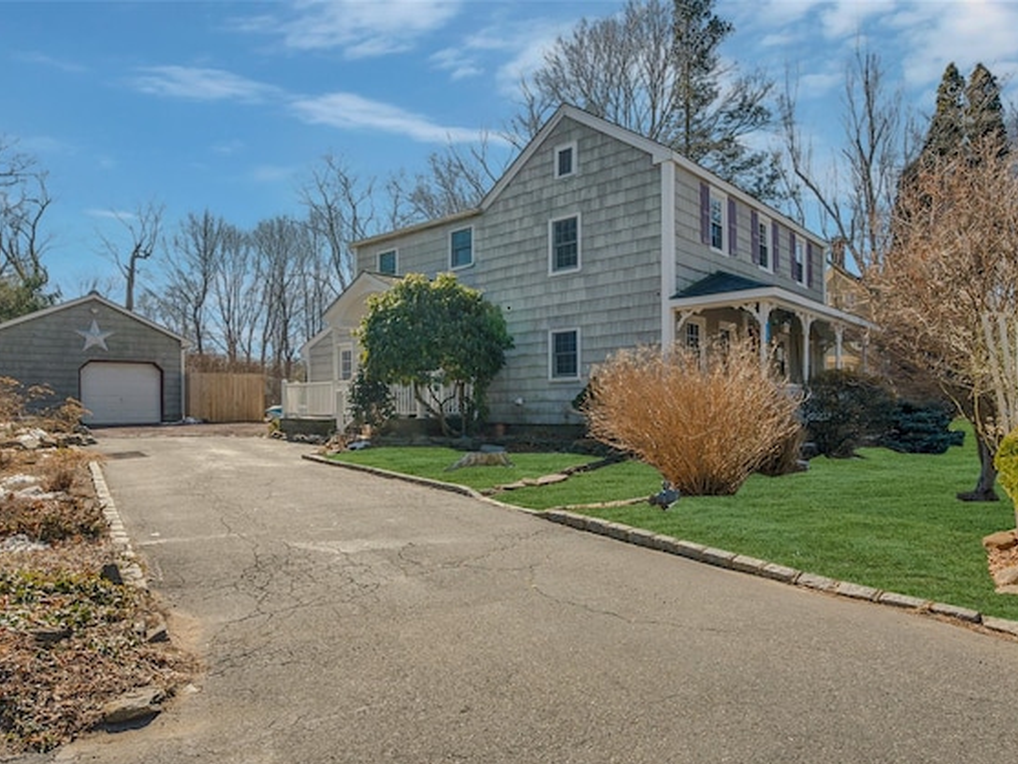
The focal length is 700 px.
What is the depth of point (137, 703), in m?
3.357
